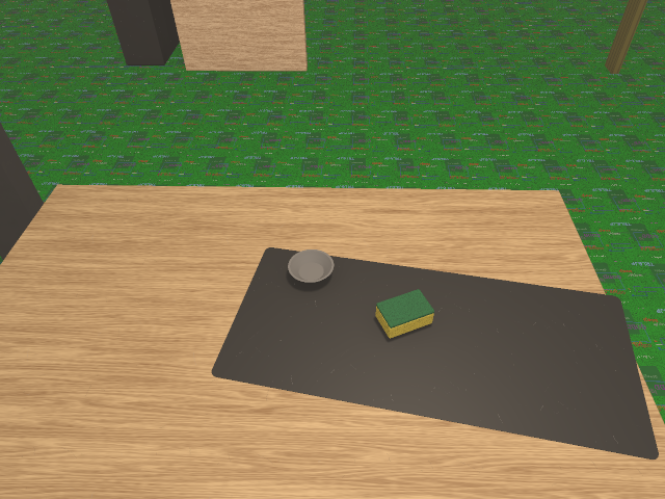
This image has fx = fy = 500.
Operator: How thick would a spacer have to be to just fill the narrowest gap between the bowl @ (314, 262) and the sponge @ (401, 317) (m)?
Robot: 0.114
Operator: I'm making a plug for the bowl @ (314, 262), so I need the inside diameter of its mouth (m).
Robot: 0.079
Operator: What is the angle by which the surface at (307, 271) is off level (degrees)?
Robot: 1
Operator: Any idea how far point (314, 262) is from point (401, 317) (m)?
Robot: 0.223
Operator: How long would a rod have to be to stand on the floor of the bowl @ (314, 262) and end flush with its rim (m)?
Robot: 0.017
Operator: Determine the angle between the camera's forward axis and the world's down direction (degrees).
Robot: 46
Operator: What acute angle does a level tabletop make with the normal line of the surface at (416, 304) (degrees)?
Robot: 90
